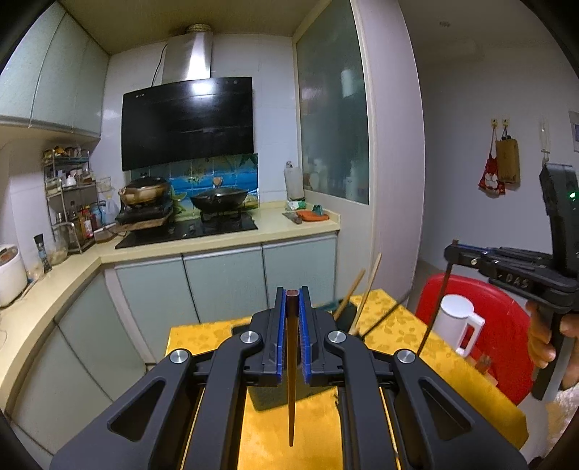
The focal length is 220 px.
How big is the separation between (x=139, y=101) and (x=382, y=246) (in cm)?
156.5

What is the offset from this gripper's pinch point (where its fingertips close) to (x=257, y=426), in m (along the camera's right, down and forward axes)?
(-0.054, 0.287, 0.153)

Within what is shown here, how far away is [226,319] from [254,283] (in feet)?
0.825

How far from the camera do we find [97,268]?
744mm

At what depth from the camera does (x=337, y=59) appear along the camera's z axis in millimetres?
813

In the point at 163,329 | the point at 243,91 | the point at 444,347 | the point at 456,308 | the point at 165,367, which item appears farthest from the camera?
the point at 243,91

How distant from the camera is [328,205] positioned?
1183 millimetres

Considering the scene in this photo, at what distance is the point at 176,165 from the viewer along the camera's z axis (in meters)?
1.258

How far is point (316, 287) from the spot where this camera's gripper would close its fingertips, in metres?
1.077

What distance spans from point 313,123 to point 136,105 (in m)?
1.119

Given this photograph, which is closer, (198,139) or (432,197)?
(198,139)

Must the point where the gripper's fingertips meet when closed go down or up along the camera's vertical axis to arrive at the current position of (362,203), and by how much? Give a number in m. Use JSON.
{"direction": "up", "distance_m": 0.187}

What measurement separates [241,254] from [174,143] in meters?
0.795

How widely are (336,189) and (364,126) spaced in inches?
15.37

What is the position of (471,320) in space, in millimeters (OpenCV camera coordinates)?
(579, 256, 496)

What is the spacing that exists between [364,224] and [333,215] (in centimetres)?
25.6

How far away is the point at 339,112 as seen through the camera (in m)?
0.924

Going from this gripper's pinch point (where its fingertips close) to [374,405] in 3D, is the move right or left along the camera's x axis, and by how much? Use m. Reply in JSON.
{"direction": "right", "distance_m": 0.024}

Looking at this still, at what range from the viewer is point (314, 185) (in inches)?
53.34

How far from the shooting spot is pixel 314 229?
106.4 centimetres

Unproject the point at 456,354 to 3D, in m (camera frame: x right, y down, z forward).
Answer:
(0.402, 0.273, 0.369)

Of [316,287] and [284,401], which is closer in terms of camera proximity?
[284,401]

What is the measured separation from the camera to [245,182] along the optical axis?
56.71 inches

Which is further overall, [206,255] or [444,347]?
[206,255]

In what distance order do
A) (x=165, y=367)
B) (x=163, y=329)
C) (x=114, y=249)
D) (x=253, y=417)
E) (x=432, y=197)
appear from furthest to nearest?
(x=432, y=197) → (x=163, y=329) → (x=114, y=249) → (x=253, y=417) → (x=165, y=367)

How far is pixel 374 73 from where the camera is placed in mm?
645

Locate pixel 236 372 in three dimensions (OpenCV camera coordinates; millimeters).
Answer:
(-17, 42, 60)
